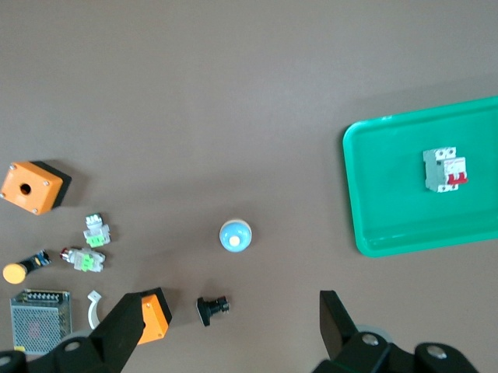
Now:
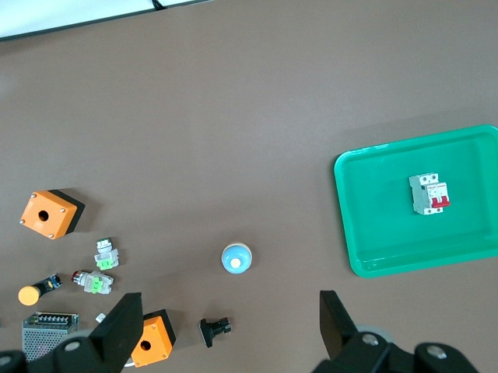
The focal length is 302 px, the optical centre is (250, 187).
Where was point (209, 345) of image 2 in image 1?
[207, 324]
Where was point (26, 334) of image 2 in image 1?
[14, 312]
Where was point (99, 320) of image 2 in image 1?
[91, 299]
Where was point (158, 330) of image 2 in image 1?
[153, 309]
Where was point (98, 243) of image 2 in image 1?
[87, 219]
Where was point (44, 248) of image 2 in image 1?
[30, 223]
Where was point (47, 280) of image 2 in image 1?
[34, 257]
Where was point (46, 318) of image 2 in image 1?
[35, 295]
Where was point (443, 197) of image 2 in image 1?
[461, 174]
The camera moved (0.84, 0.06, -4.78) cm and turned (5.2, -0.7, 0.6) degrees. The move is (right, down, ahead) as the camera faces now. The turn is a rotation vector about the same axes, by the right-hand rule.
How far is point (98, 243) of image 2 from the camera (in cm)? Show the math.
Match in image 1: (87, 219)
Lens distortion: small
Without the rotation = (87, 219) rotated by (-5.2, 0.7, -0.6) degrees = (90, 248)
Disparity in x = 90 - 98 = -8 px, too small to triangulate
Estimated depth ~ 63.4 cm
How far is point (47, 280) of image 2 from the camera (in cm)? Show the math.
Match in image 1: (34, 257)
Lens distortion: small
Without the rotation = (34, 257) rotated by (-5.2, 0.7, -0.6) degrees = (35, 288)
Disparity in x = 35 - 47 = -12 px
Pixels from centre = 35 - 250 = -215 px
Depth = (focal length * move right - pixels from centre * move ahead) / disparity = (302 * 0.84 - (-215) * (-4.78)) / (-12) = (253.68 - 1027.7) / (-12) = -774.02 / (-12) = 64.5 cm
